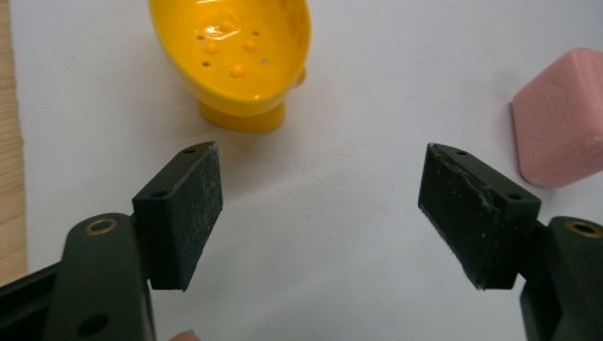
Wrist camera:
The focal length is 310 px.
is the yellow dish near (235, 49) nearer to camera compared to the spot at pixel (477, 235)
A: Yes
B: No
B
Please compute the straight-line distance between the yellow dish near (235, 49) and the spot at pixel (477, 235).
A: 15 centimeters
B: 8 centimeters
A
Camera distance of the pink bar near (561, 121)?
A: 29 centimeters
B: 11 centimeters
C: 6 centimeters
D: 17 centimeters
D
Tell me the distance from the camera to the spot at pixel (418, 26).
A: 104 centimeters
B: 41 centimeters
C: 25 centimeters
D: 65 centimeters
C
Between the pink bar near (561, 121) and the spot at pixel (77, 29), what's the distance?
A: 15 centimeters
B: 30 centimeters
B
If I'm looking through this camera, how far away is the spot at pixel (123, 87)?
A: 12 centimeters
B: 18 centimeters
B
